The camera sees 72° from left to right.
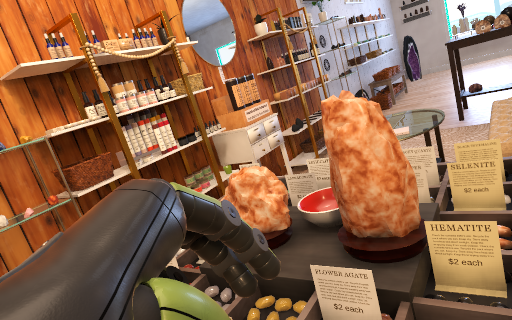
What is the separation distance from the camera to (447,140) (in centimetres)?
360.5

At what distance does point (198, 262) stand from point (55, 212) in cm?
166.5

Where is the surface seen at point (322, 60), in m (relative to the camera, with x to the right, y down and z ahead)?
(1.014, -1.517, 5.341)

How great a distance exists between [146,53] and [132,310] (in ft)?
8.792

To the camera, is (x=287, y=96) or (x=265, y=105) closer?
(x=265, y=105)

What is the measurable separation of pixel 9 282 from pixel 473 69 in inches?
354.60

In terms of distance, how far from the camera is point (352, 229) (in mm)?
559

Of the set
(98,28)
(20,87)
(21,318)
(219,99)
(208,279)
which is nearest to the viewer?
(21,318)

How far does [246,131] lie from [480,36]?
282.7 cm

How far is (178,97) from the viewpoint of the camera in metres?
2.557

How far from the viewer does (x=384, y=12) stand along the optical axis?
8.347 m

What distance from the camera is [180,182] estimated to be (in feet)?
9.498

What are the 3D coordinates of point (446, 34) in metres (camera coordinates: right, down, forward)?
(4.584, -3.020, 8.428)

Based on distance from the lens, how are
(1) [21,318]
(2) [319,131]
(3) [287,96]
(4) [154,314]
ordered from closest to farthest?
(1) [21,318] → (4) [154,314] → (3) [287,96] → (2) [319,131]

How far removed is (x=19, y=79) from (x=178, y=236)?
2.382m

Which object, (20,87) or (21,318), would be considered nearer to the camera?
(21,318)

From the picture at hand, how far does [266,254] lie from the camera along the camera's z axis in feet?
0.619

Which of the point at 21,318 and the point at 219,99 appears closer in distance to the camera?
the point at 21,318

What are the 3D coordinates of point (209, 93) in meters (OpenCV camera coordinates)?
(-0.434, -0.621, 3.271)

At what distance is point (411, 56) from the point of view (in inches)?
332.57

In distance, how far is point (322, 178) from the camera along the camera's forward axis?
99.2 cm

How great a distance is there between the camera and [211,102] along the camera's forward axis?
3280 mm

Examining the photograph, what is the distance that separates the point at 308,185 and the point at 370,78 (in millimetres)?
6750
